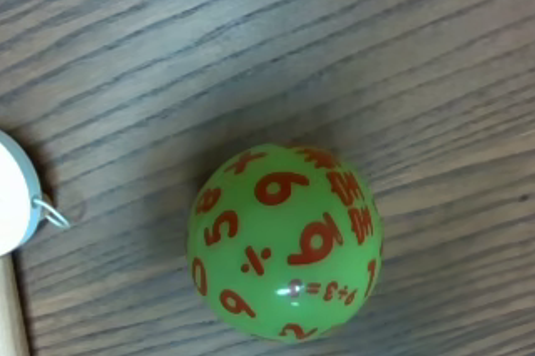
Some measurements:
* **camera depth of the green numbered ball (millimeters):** 153
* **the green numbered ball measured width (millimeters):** 58
